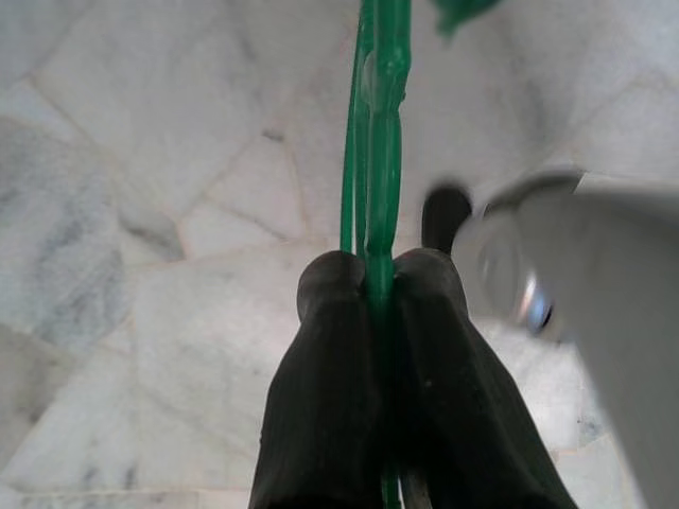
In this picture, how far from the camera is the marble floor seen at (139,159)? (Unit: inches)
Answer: around 24.8in
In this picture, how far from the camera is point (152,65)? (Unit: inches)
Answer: around 24.0in
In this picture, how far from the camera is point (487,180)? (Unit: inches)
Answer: around 23.3in
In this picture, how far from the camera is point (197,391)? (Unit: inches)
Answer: around 26.3in
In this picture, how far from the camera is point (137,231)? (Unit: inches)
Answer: around 25.4in
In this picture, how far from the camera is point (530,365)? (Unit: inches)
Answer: around 24.4in
